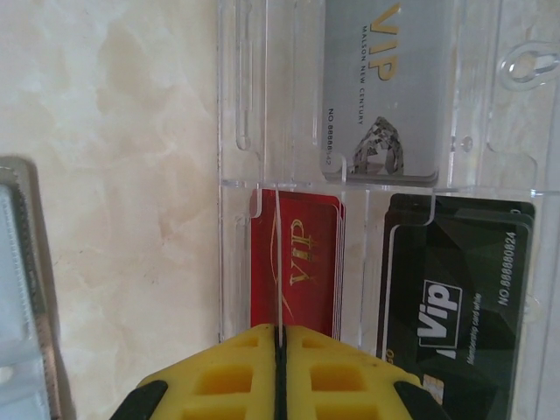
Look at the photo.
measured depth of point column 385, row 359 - 15.7 cm.
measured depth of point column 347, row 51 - 14.2 cm.
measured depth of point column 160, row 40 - 14.1 cm.
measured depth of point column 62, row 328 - 13.6 cm.
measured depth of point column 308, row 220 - 13.8 cm.
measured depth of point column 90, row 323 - 14.1 cm.
